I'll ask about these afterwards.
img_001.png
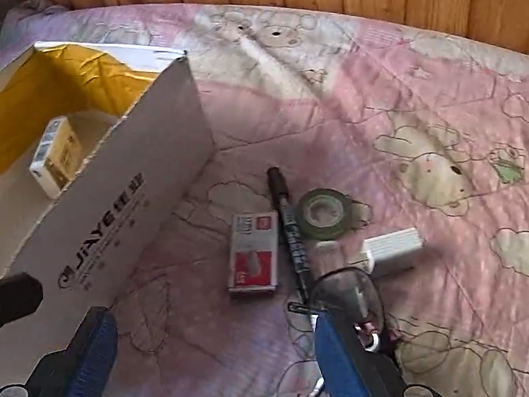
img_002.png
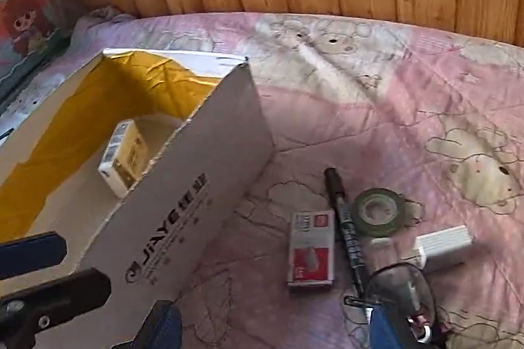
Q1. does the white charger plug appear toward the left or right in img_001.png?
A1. Right.

